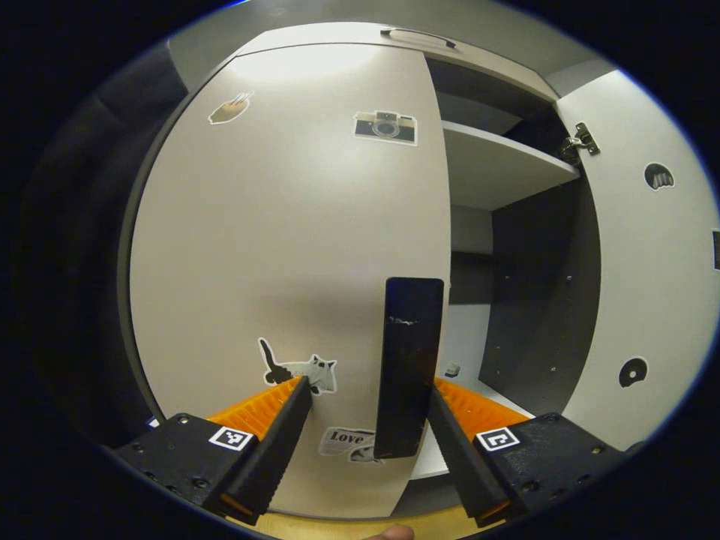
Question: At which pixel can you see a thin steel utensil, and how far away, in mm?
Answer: This photo doesn't show any thin steel utensil.

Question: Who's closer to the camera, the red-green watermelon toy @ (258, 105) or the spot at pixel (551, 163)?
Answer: This photo doesn't show any red-green watermelon toy.

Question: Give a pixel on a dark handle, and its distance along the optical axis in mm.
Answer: (408, 367), 112 millimeters

